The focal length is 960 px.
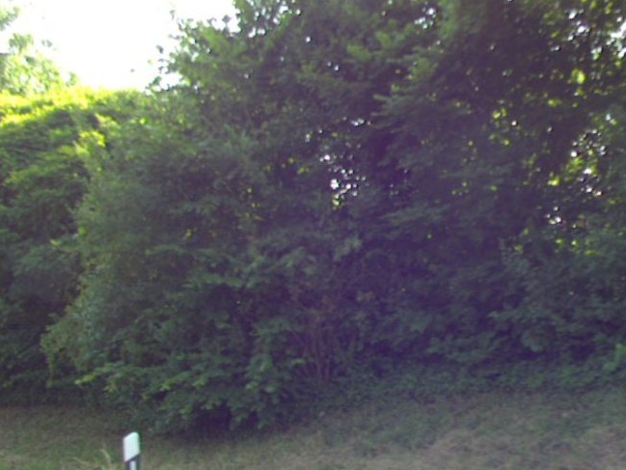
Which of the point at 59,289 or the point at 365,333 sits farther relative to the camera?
the point at 59,289

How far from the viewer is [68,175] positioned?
17.2 metres

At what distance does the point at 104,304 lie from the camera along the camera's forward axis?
15.8 meters

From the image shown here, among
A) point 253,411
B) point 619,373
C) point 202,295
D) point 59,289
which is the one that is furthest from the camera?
point 59,289

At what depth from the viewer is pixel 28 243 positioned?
17.6m

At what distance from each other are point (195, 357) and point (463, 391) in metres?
4.47

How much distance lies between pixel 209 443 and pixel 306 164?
4.38 m

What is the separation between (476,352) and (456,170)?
2.50m

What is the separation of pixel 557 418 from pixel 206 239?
5.90m

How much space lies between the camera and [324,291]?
527 inches

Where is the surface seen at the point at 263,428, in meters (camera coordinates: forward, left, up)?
(13.30, 0.68, -2.61)

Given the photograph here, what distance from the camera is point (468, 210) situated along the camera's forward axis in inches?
518

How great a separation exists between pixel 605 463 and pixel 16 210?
1183 cm

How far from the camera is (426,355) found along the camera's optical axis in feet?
44.1

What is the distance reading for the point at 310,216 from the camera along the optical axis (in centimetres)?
1408

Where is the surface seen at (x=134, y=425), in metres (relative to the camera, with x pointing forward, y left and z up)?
(15.96, 2.93, -3.06)

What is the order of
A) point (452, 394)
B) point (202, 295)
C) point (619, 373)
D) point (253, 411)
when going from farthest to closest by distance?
point (202, 295), point (253, 411), point (452, 394), point (619, 373)

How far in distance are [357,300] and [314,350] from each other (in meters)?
1.02

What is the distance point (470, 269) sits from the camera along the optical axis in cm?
1274

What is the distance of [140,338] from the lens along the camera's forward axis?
48.8ft

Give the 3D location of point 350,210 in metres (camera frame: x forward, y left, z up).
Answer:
(14.12, -0.57, 0.33)

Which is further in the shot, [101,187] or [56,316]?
[56,316]

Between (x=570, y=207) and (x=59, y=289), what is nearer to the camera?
(x=570, y=207)
